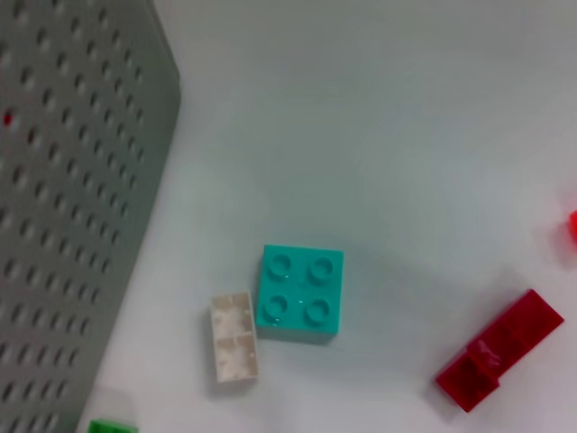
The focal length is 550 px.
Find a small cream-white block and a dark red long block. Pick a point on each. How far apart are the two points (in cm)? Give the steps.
Small cream-white block: pixel (235, 338), depth ≈ 20.3 cm
Dark red long block: pixel (498, 350), depth ≈ 19.7 cm
Difference across the image ≈ 9.4 cm
Depth difference = 20.3 − 19.7 = 0.6 cm
Total distance = √(difference across the image² + depth difference²) = √(9.4² + 0.6²) = 9.4 cm
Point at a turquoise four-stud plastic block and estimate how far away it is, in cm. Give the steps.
Pixel: (299, 290)
Edge pixels: (296, 330), (303, 248)
Apparent span = √((303 − 296)² + (330 − 248)²) = 82 px
Real span ≈ 3.1 cm
Distance = focal length × real span ÷ apparent span = 550 × 3.1 ÷ 82 = 20.8 cm
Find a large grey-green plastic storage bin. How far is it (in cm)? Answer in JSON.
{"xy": [63, 207], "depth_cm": 15.1}
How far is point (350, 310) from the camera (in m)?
0.213
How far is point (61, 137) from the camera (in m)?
0.143
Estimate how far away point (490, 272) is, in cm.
21.4
